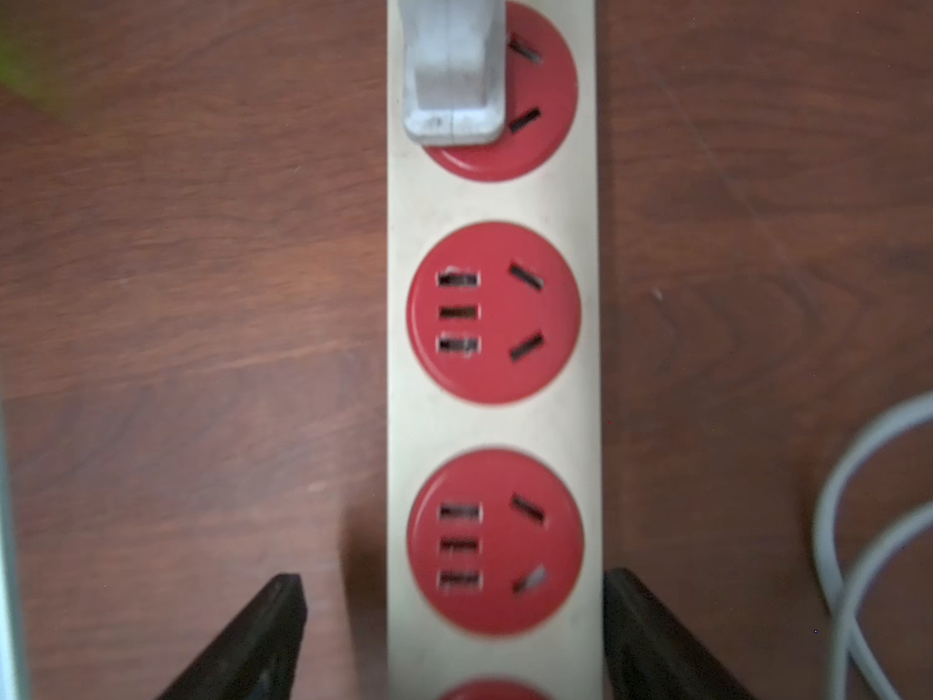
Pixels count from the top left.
Work out how far left or right the power strip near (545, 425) is from the claw. Say it as you would aloud.
=> right by eighteen millimetres
In the direction the gripper is pointing, how far off is the power strip? Say it as you would aloud.
=> nine millimetres
The power strip: does the gripper go up or down in its camera picture to point straight at it?
=> up
